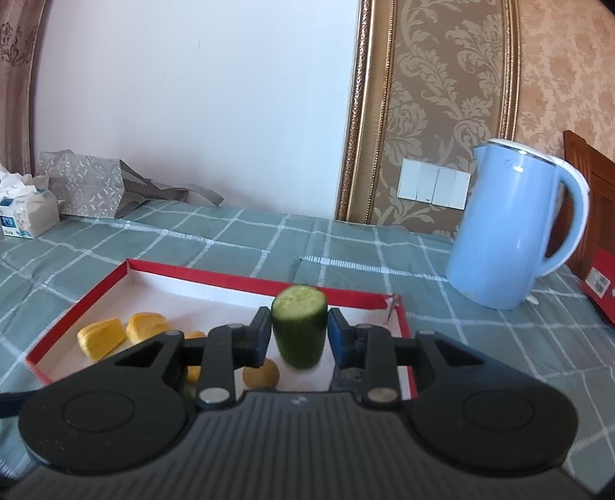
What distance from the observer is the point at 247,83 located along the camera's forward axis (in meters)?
0.647

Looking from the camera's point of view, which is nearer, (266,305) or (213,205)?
(266,305)

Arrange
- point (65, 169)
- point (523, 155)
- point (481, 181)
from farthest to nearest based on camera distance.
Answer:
point (65, 169), point (481, 181), point (523, 155)

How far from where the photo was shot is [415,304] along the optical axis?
0.346m

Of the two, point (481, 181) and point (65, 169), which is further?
point (65, 169)

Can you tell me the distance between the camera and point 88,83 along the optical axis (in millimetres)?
670

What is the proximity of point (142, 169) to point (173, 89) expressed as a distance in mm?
264

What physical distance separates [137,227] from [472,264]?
0.559 metres

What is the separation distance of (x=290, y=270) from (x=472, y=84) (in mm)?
584

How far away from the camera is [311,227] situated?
1.824 feet

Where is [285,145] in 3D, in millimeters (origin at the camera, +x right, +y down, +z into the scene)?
(-31, -248, 700)

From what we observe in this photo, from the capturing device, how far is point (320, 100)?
0.644 meters

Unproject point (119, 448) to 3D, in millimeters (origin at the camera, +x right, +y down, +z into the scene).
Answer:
(-33, 37, 34)

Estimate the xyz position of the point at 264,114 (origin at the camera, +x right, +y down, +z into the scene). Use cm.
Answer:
(-8.6, -32.8, 67.5)

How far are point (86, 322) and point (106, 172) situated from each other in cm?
35.4

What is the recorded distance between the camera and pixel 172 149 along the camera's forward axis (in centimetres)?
73.8

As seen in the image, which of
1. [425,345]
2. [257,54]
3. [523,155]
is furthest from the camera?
[257,54]

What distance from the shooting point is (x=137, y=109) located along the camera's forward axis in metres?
0.699

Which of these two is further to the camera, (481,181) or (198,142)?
(198,142)

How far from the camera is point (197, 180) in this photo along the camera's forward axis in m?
0.765

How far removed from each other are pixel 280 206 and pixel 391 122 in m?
0.361

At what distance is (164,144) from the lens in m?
0.735

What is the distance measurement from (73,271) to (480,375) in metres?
0.451
